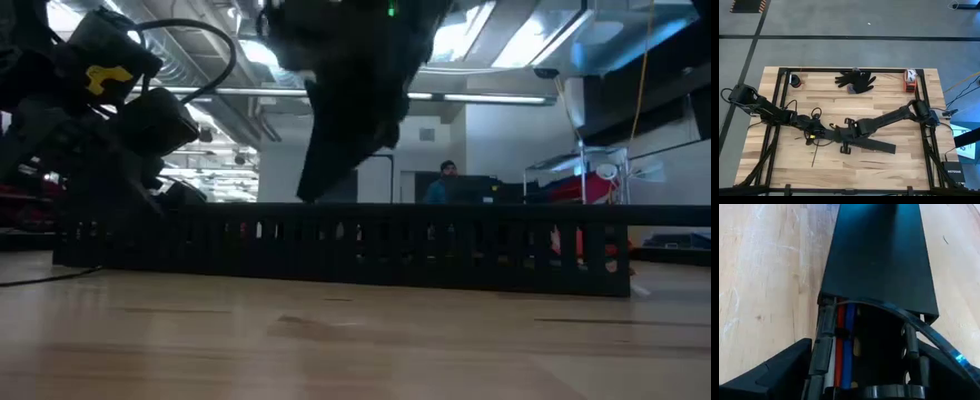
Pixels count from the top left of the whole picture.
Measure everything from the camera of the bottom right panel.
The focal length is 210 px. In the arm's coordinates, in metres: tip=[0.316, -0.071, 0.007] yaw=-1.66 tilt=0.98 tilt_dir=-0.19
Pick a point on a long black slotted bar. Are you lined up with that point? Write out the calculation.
Long black slotted bar: at (879, 252)
Where the gripper would land if lowered vertically: (858, 348)
Offset right in the picture ~ 0.014 m
Offset up in the picture ~ 0.061 m
Picture right, in the arm's axes = (cos(yaw), sin(yaw)) = (cos(-1.66), sin(-1.66)) = (-0.089, -0.996)
Picture up, in the arm's axes = (-sin(yaw), cos(yaw)) = (0.996, -0.089)
Move = offset right * picture right + offset up * picture up = 0.014 * (-0.089, -0.996) + 0.061 * (0.996, -0.089) = (0.060, -0.019) m
Target = tip + move = (0.316, -0.071) + (0.060, -0.019) = (0.376, -0.090) m
Distance to move = sqrt(0.060**2 + (-0.019)**2) = 0.063 m
Lined up (within 0.02 m)? 0.063 >= 0.02, so no
